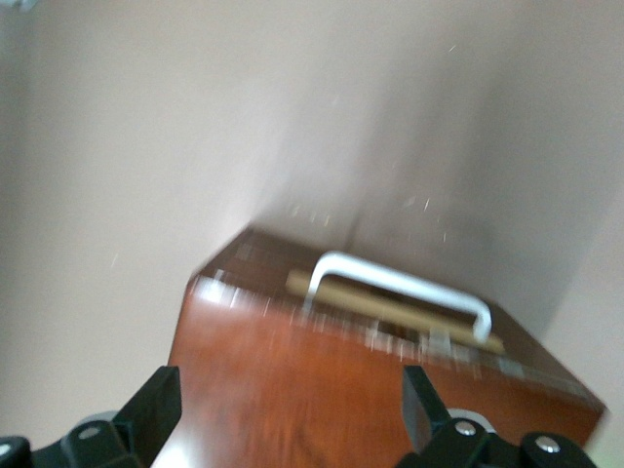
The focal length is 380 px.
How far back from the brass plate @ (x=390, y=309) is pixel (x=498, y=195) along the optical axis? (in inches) 5.2 inches
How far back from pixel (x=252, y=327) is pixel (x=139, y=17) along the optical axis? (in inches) 5.4 inches
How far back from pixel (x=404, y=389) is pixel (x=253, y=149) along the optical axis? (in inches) 12.3 inches
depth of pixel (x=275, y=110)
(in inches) 17.6 inches
